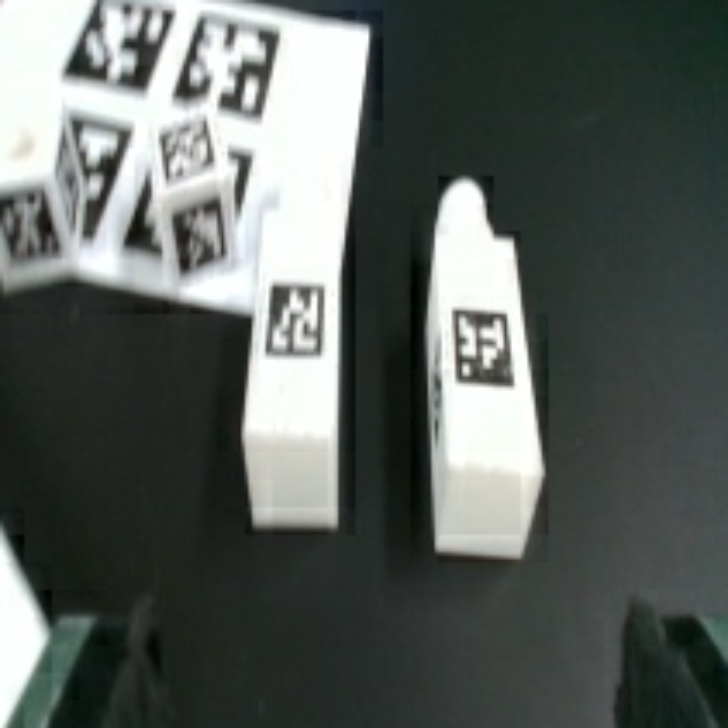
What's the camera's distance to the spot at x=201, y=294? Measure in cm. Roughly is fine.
24 cm
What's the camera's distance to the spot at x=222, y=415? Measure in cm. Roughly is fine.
21 cm
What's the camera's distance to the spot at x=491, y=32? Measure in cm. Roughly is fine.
32 cm
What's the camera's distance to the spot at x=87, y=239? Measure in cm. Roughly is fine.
25 cm
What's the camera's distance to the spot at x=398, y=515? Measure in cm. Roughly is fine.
20 cm
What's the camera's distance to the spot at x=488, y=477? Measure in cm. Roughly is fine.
17 cm
